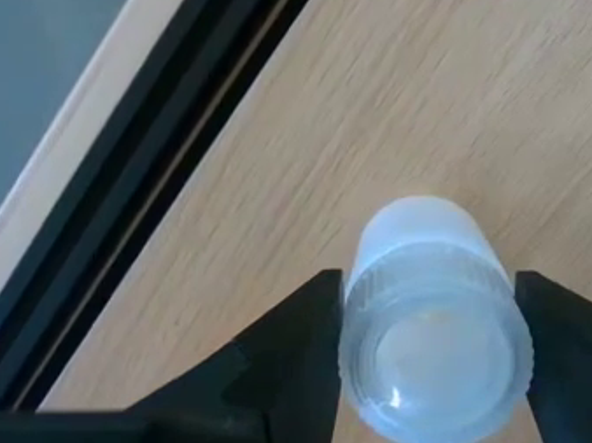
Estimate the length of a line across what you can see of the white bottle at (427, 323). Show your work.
True span ≈ 2.7 cm
Opposite edges: (344, 323), (524, 323)
Span in pixels = 524 - 344 = 180 px
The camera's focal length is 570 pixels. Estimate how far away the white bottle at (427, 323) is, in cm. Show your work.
Distance from the camera = focal length * true span / span in pixels = 570 * 2.7 / 180 = 8.6 cm
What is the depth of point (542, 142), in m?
0.152
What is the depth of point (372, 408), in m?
0.084
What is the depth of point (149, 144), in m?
0.170
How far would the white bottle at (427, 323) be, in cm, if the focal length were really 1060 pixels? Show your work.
Distance from the camera = focal length * true span / span in pixels = 1060 * 2.7 / 180 = 15.9 cm
